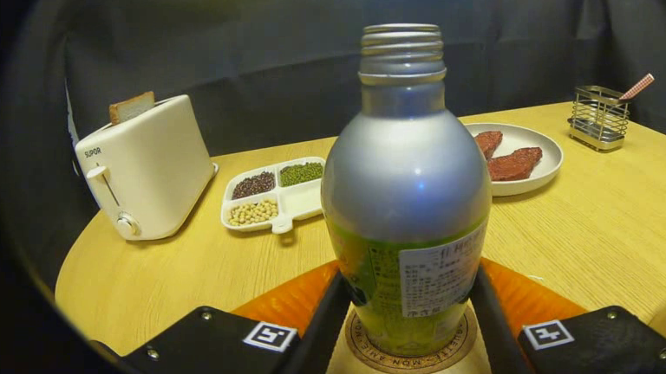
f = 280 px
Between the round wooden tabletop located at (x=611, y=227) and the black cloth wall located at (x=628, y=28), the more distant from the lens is the black cloth wall.
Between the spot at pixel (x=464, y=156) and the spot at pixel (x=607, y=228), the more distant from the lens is the spot at pixel (x=607, y=228).
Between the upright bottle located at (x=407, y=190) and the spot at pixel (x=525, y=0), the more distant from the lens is the spot at pixel (x=525, y=0).
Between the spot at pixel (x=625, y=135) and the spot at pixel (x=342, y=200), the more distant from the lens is the spot at pixel (x=625, y=135).
